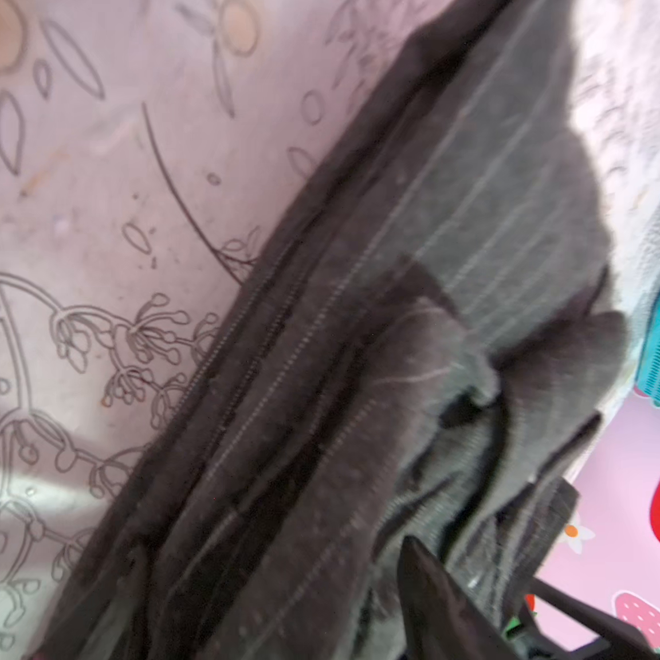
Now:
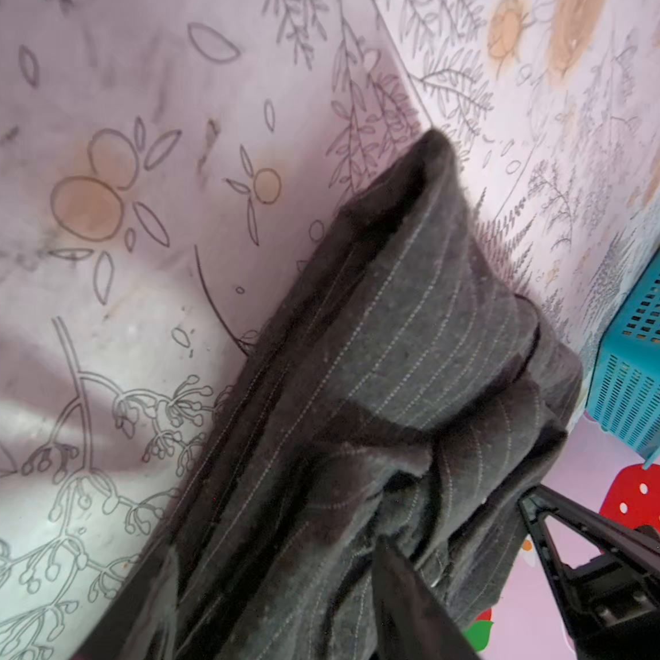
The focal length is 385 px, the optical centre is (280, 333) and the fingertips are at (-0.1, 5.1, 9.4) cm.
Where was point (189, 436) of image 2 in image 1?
[164, 377]
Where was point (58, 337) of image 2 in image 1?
out of view
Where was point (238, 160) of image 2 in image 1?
out of view
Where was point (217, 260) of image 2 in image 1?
[177, 130]
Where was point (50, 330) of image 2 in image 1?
out of view
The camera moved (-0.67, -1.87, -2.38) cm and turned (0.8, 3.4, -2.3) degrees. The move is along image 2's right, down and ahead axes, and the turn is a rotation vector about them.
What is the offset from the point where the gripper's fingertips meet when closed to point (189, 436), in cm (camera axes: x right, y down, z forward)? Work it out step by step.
Match in image 1: (164, 377)
Lens distortion: small
With the camera's turn undone = (164, 377) rotated by (-0.8, -3.4, 2.3) degrees = (137, 378)
Shift in y = 378 − 436 = -58 px
Pixels from centre = 378 − 333 = 45 px
Depth = (focal length × move down − pixels from centre × move ahead) / shift = (385 × (-1.87) − 45 × (-2.38)) / (-58) = (-719.95 − (-107.1)) / (-58) = -612.85 / (-58) = 10.6 cm
Right of the camera ≈ -2.5 cm
Down from the camera ≈ 2.6 cm
From the fingertips = (right, down, depth) − fingertips = (-2.5, 2.6, 10.6) − (-0.1, 5.1, 9.4) = (-2.4, -2.5, 1.2) cm
Would closing now pinch that exact spot? no
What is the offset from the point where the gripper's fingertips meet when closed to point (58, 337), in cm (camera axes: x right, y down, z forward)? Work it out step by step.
Match in image 1: out of view, so can't triangulate
Depth ≈ 8.0 cm
Right of the camera = (x − centre x) × depth / focal length = (58 − 280) × 8.0 / 385 = -4.6 cm
Down from the camera = (y − centre y) × depth / focal length = (337 − 333) × 8.0 / 385 = 0.1 cm
From the fingertips = (right, down, depth) − fingertips = (-4.6, 0.1, 8.0) − (-0.1, 5.1, 9.4) = (-4.5, -5.0, -1.4) cm
Would closing now pinch that exact spot? no
